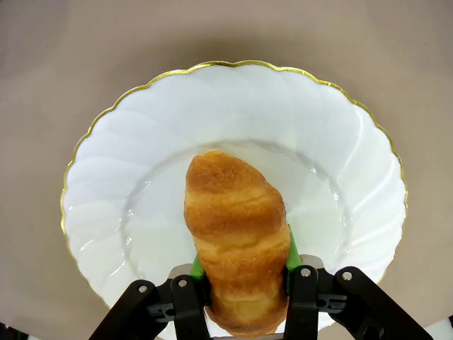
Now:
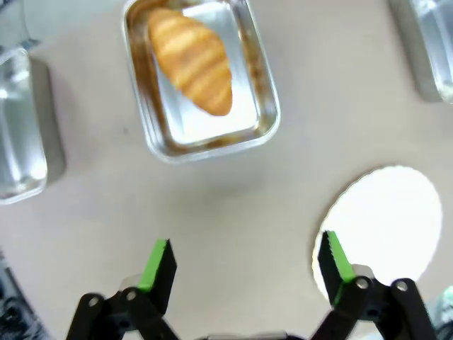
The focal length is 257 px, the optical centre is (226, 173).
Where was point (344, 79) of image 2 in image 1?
out of view
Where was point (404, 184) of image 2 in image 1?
[312, 130]
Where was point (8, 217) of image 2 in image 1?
out of view
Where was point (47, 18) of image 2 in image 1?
out of view
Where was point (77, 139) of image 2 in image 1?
out of view
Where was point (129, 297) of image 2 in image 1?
on the gripper
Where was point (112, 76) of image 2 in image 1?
out of view
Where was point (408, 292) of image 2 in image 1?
on the gripper
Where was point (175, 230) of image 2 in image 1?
out of view
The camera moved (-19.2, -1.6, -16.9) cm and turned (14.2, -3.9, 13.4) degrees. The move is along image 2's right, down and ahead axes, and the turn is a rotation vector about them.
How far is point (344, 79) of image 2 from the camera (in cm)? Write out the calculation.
Match in image 1: out of view, so can't triangulate
Depth ≈ 27.9 cm
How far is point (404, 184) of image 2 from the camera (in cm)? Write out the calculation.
Match in image 1: (312, 130)
Lens distortion: too large to triangulate
Depth ≈ 28.8 cm
